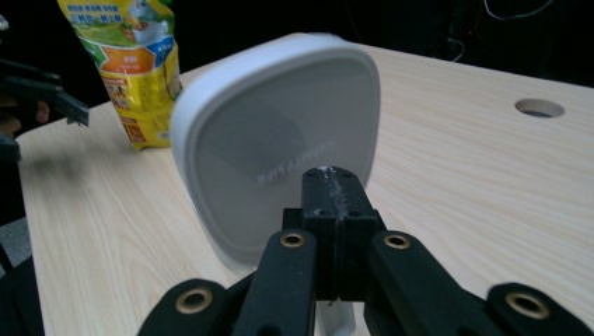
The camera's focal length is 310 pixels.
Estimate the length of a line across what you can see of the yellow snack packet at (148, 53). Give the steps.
Actual size ≈ 9.2 cm
Endpoints: (102, 78), (174, 41)
Size in the image = √((174 - 102)² + (78 - 41)²) = 81 px
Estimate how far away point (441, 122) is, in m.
0.366
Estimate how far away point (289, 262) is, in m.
0.063
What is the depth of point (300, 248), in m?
0.068
